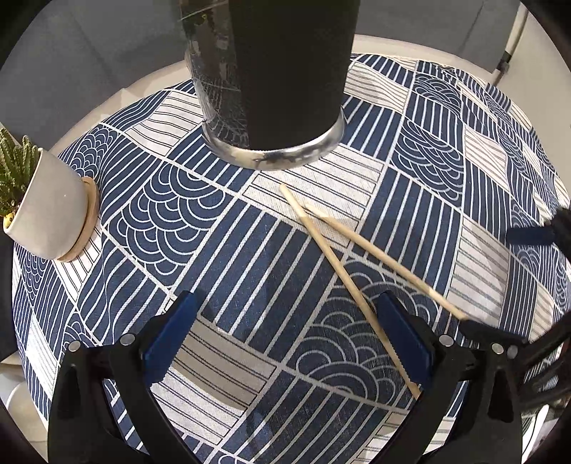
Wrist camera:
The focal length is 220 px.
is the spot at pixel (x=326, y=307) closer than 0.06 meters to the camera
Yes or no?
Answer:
No.
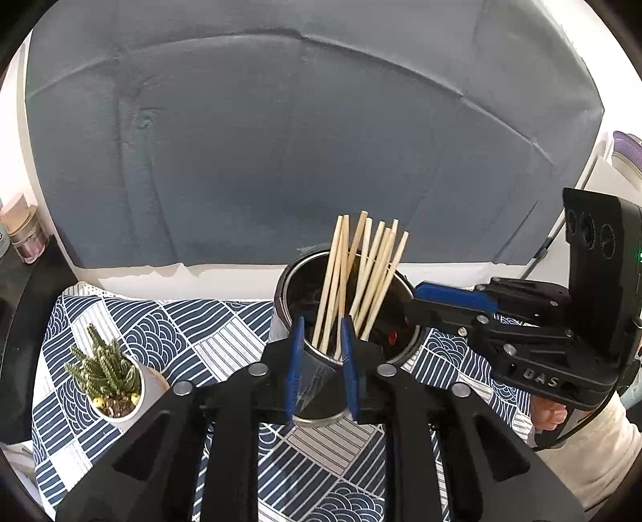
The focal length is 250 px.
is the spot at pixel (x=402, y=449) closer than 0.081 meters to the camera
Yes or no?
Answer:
Yes.
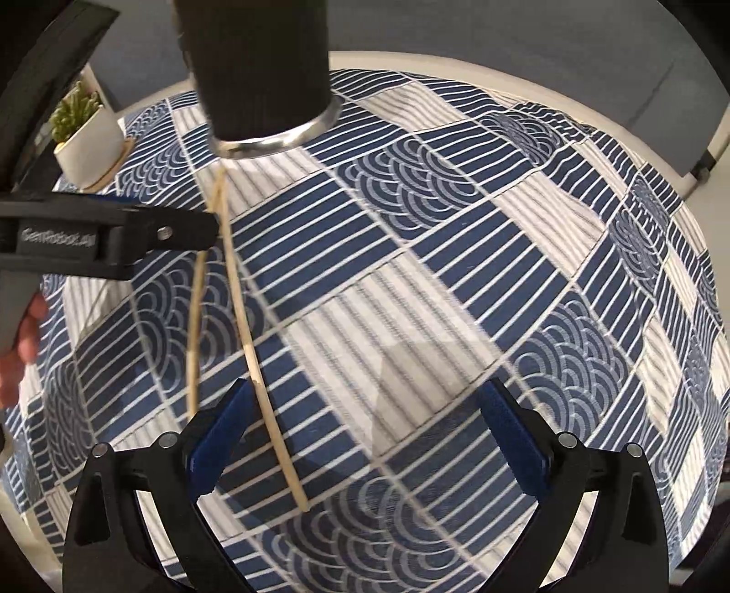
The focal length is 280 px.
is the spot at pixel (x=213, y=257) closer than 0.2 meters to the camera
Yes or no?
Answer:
Yes.
